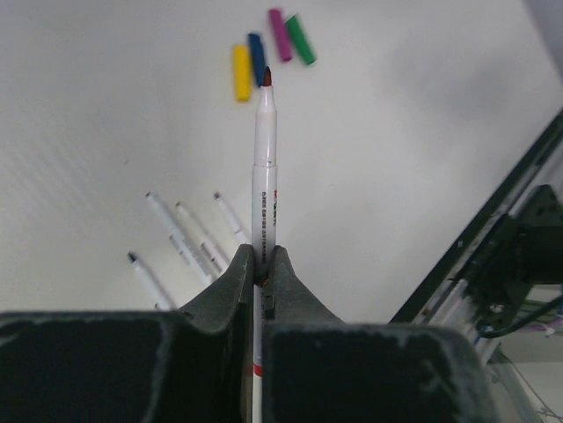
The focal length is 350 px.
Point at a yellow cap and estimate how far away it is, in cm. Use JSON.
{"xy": [241, 53], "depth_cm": 26.8}
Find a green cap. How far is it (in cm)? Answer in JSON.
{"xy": [297, 37], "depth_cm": 29.1}
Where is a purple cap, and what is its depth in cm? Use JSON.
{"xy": [278, 26], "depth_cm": 28.4}
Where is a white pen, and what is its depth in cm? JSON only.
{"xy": [164, 303], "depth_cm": 23.3}
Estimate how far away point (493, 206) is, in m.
0.40
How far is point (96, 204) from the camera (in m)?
0.22
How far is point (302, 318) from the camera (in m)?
0.08
